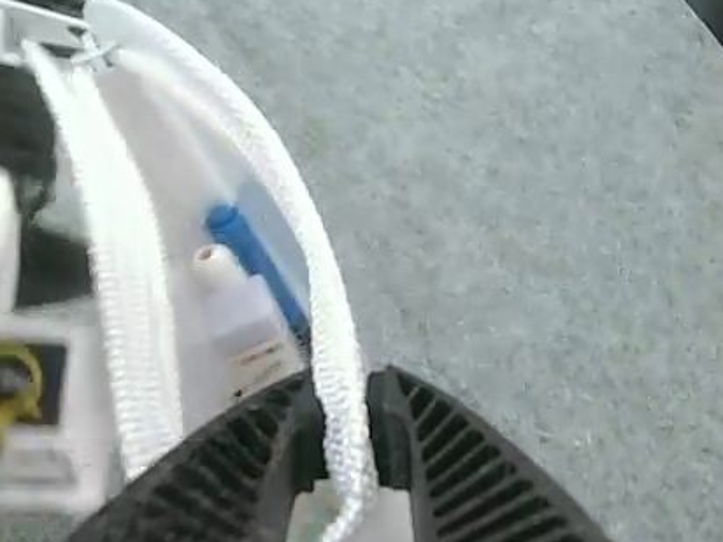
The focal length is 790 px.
Give me the depth of the spot at pixel (30, 109). Measure in inches. Leave out the unit.

6.4

Give me the depth of the spot at pixel (402, 307). Measure in inches. Leave out the unit.

15.8

Give me the depth of the spot at pixel (550, 390). Measure in inches. Leave out the unit.

15.7

Give me the depth of the spot at pixel (42, 97). Measure in inches. Leave out the unit.

6.6

